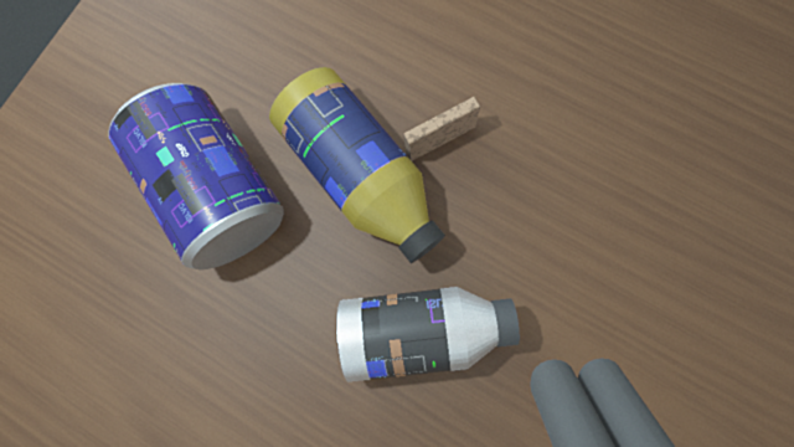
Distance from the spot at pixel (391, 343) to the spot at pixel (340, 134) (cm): 14 cm
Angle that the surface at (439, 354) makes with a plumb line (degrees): 57°
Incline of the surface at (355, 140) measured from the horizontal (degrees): 12°
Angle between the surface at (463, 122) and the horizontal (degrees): 89°
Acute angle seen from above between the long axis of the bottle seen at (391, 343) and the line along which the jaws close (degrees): 5°
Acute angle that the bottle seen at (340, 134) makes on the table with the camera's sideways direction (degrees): 51°
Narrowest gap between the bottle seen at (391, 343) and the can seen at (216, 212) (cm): 7 cm
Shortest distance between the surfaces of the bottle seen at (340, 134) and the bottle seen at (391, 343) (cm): 2 cm
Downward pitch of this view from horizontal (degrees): 79°
